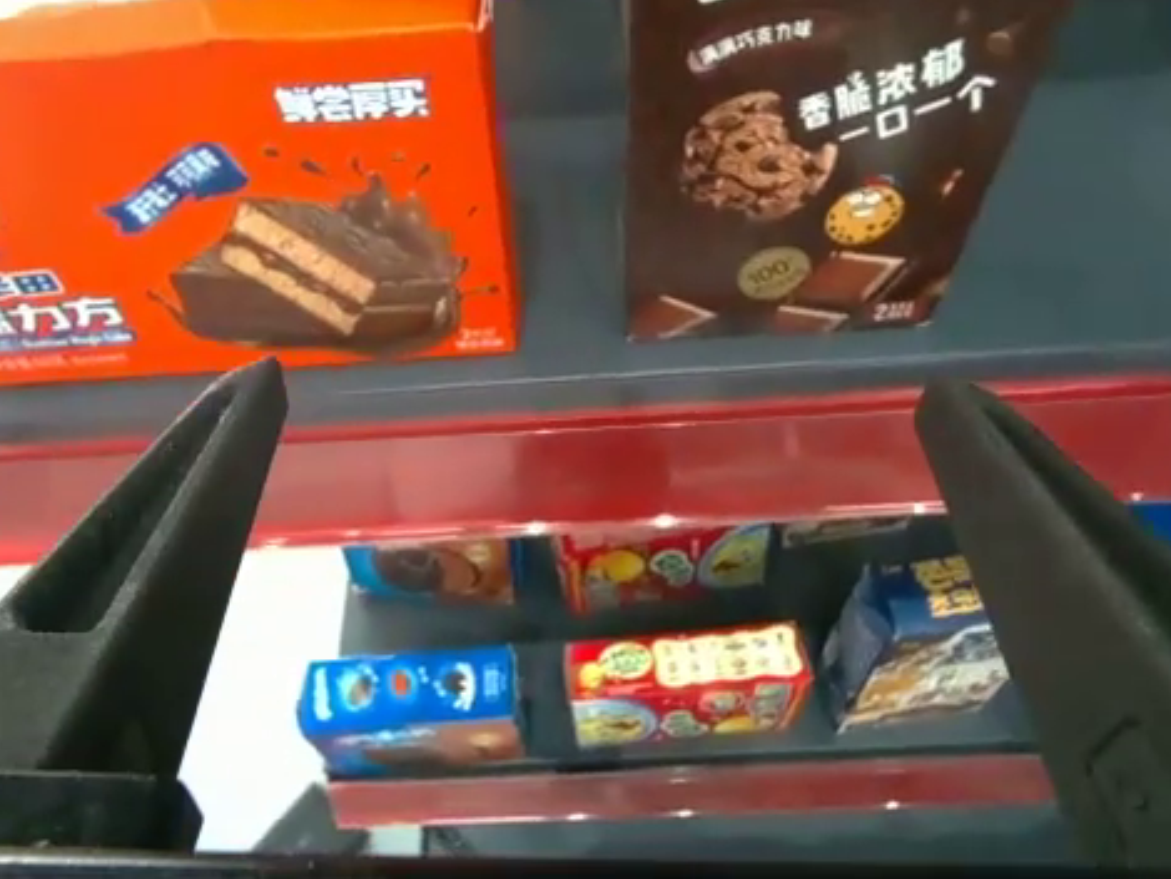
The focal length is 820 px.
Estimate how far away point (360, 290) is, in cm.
22.4
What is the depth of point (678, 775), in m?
0.545
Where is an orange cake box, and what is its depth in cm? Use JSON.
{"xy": [163, 180], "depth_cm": 19.7}
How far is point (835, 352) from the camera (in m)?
0.235
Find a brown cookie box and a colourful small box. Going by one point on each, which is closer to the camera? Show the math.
Brown cookie box: at (761, 257), depth ~ 21.6 cm
Colourful small box: at (649, 566), depth ~ 58.0 cm
Comparison: 21.6 < 58.0
Answer: brown cookie box
